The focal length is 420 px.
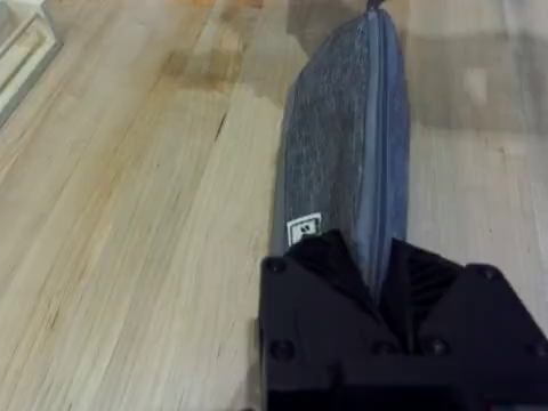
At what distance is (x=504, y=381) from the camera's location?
0.308ft

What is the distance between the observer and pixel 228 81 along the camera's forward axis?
344 millimetres

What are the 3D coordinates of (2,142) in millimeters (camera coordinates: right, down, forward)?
(-203, -47, 302)

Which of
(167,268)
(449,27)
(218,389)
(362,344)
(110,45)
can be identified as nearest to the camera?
(362,344)

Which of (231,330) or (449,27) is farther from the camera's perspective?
(449,27)

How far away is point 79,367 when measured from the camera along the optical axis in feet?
0.730

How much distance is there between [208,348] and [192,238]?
0.071m

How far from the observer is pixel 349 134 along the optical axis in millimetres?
206

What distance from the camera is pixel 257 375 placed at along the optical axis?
8.78 inches

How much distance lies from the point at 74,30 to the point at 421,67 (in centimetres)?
31.0

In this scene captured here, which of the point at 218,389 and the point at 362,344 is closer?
the point at 362,344

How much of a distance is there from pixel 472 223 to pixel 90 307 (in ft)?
0.813

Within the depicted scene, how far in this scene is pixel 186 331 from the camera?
236mm

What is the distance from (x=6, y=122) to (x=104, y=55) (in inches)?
3.92

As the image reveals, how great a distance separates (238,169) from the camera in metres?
0.297

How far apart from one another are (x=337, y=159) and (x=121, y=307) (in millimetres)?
151

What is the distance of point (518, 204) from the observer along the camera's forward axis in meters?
0.292

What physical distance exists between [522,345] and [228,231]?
7.34 inches

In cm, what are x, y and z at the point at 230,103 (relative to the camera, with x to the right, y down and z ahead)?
(-3.5, -8.1, 33.1)

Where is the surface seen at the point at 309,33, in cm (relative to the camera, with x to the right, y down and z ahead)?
(3.2, -15.5, 38.0)

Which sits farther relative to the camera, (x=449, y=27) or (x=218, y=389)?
(x=449, y=27)

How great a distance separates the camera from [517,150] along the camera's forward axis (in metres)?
0.318

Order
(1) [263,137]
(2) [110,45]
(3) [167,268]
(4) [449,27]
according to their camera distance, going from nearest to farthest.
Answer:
(3) [167,268] → (1) [263,137] → (2) [110,45] → (4) [449,27]
